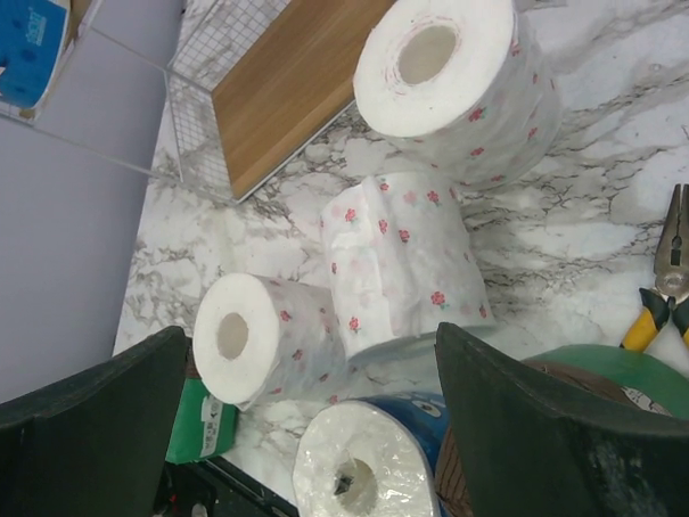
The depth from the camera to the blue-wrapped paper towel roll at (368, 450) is 28cm.
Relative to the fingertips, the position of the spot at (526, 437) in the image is lower.
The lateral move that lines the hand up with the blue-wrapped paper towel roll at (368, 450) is 3cm to the right.
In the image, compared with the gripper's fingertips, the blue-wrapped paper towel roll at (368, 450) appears lower.
